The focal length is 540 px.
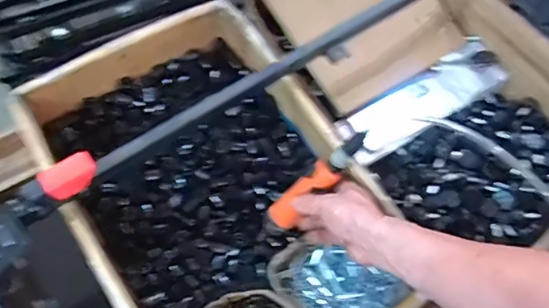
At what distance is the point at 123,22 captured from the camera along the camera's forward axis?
1.87 m

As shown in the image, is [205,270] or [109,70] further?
[109,70]

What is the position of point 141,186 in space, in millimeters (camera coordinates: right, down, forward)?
(-194, 48, 787)

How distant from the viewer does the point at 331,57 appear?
752 mm

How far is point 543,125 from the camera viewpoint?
32.49 inches

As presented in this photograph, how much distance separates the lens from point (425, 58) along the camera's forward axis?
929mm

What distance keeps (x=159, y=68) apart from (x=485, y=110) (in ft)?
1.73

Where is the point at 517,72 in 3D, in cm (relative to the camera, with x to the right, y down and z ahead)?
(39.2, -13.2, 87.0)

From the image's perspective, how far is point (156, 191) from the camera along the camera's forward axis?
793 millimetres

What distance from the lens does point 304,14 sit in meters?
0.98

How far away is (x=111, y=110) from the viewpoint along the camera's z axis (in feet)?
2.66

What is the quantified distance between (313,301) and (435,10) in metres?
0.52

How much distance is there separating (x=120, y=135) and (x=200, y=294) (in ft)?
0.88

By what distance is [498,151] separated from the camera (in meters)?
0.58

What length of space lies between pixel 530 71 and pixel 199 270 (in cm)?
60.0

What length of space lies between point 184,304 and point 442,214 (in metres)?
0.39

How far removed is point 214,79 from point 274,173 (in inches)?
7.40

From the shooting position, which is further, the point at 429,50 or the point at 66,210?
the point at 429,50

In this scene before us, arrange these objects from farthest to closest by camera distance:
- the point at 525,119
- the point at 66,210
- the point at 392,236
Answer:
1. the point at 525,119
2. the point at 66,210
3. the point at 392,236

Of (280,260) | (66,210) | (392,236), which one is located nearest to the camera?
(392,236)

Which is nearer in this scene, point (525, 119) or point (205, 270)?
point (205, 270)

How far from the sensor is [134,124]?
823 millimetres

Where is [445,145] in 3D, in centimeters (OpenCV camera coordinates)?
(25.6, -1.3, 80.8)
